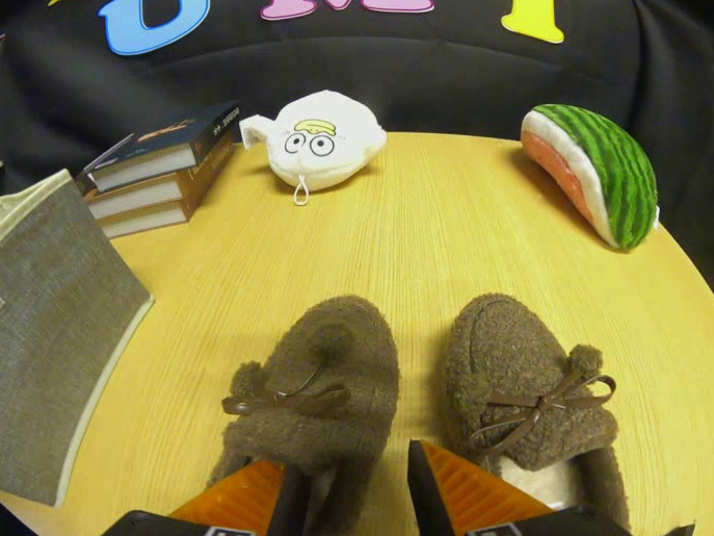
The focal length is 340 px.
Q: I'm trying to tell which is farther from the camera, the spot at 158,467 or the spot at 140,296.
a: the spot at 140,296 b: the spot at 158,467
A: a: the spot at 140,296
Q: Farther one, the spot at 278,123 or the spot at 556,138?
a: the spot at 278,123 b: the spot at 556,138
A: a: the spot at 278,123
Q: So which is further, the spot at 299,61 or the spot at 380,526?
a: the spot at 299,61 b: the spot at 380,526
A: a: the spot at 299,61
Q: Range to the spot at 587,149?
a: 49.9 cm b: 29.8 cm
A: b: 29.8 cm
